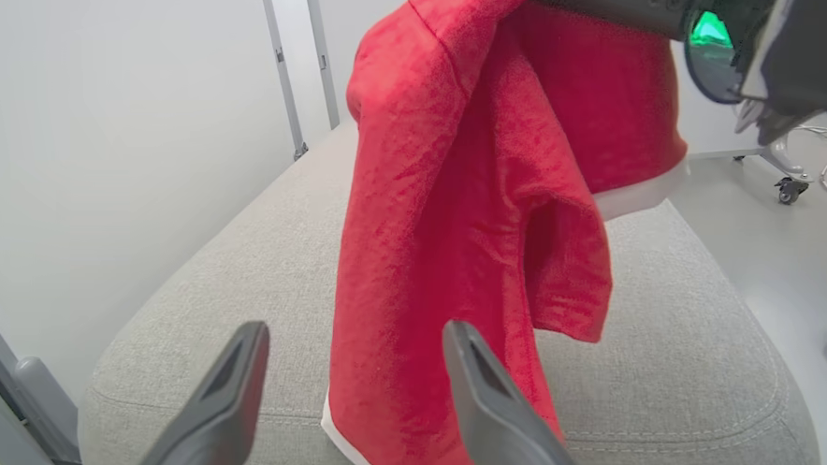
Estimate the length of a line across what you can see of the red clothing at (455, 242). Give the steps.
True size ≈ 12.0 cm
Edge pixels: (351, 194), (605, 312)
Apparent size = √((605 − 351)² + (312 − 194)²) = 280 px
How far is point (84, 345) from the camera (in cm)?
69.4
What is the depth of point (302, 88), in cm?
138.1
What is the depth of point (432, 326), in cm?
20.4
